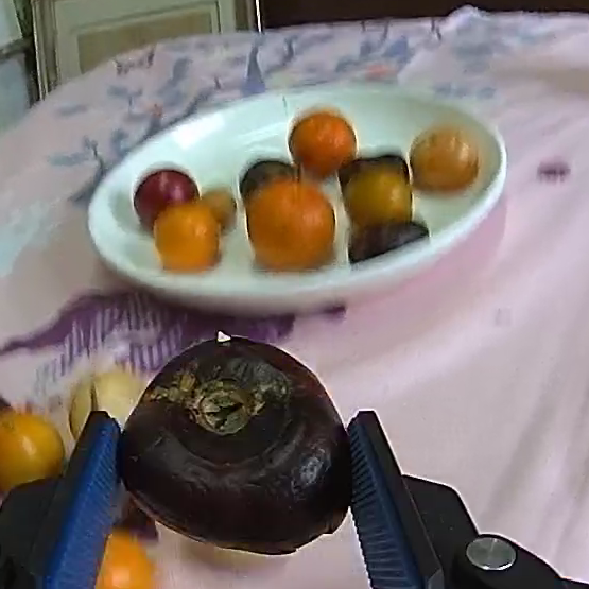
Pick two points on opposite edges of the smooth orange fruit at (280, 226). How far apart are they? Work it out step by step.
Real size ≈ 4.5 cm
Opposite edges: (247, 226), (334, 226)
Apparent size = 334 - 247 = 87 px
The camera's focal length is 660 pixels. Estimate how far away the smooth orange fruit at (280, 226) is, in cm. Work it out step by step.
Depth = focal length * real size / apparent size = 660 * 4.5 / 87 = 34.1 cm
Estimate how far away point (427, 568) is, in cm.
7.5
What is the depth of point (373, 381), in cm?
27.8
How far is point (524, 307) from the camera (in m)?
0.29
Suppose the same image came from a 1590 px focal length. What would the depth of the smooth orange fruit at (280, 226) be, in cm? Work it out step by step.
Depth = focal length * real size / apparent size = 1590 * 4.5 / 87 = 82.2 cm
